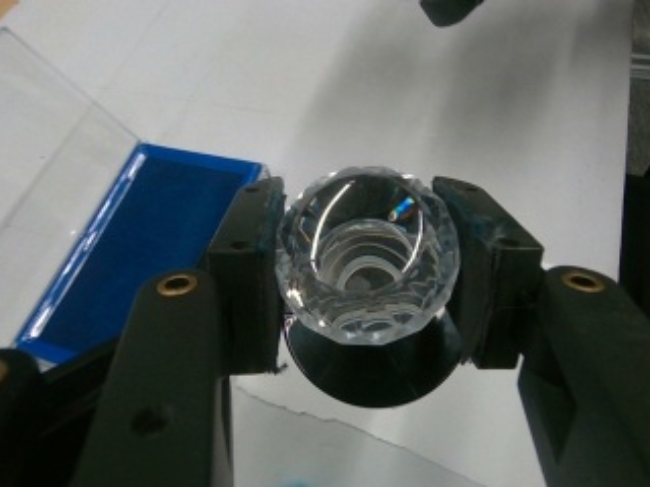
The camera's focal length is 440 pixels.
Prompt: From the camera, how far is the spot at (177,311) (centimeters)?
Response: The depth is 6.9 cm.

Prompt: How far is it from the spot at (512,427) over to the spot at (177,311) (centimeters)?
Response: That's roughly 16.7 cm.

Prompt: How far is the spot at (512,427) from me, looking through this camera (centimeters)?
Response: Close to 18.3 cm.

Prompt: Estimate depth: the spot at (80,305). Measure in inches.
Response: The spot at (80,305) sits about 8.9 in away.

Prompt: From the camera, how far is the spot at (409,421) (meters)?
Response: 0.190 m or so.

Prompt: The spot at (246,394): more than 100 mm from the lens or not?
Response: Yes.

